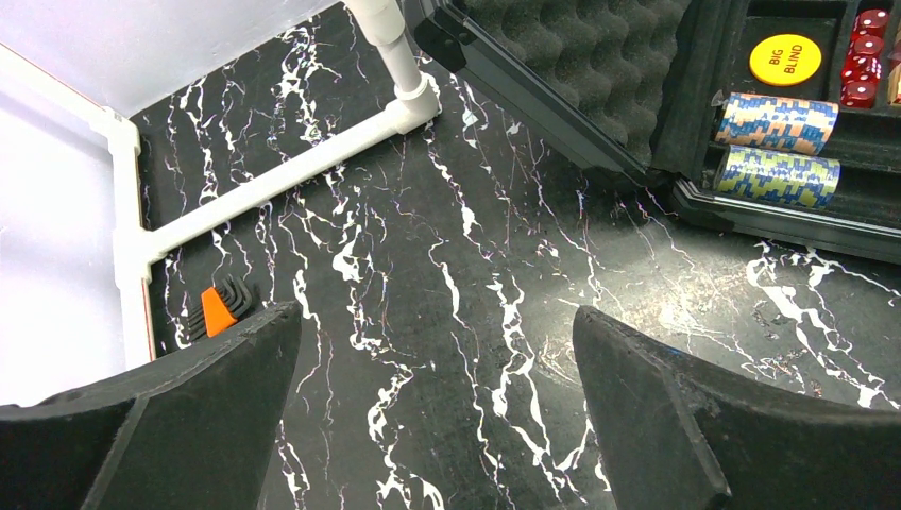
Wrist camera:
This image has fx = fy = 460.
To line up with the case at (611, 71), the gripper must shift right.
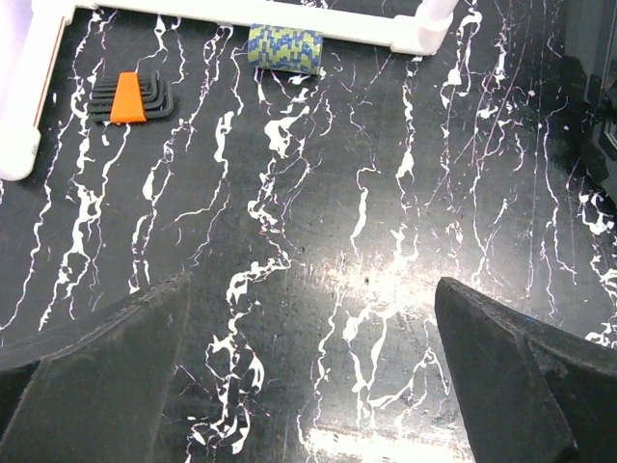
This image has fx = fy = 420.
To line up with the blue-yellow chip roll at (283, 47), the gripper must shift left.
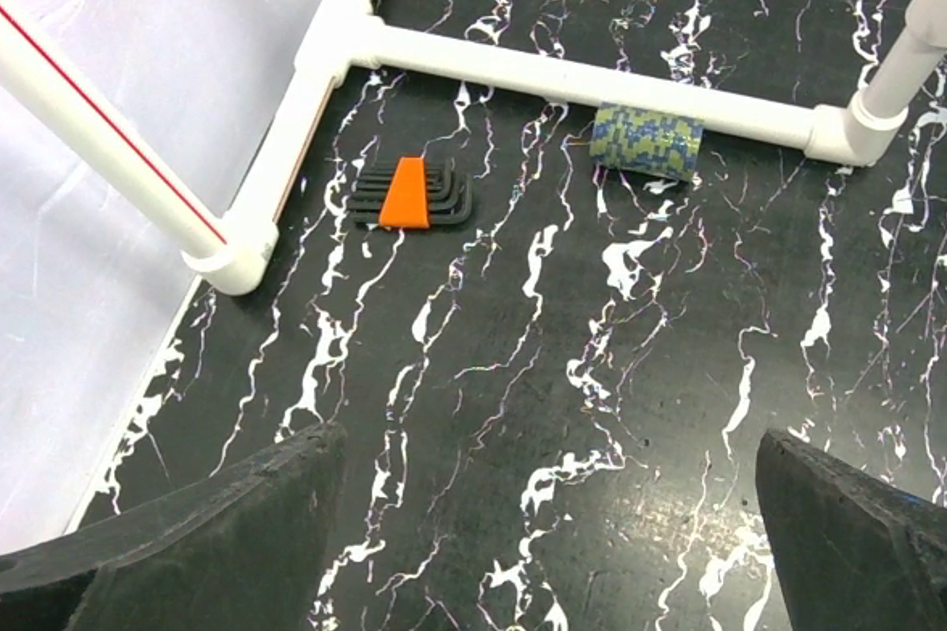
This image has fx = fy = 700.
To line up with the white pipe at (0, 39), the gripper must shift left.
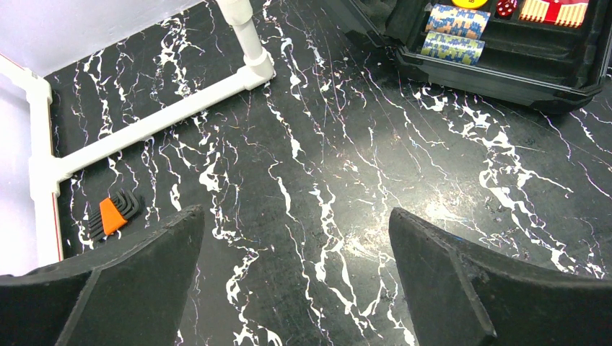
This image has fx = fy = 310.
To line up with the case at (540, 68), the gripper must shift right.
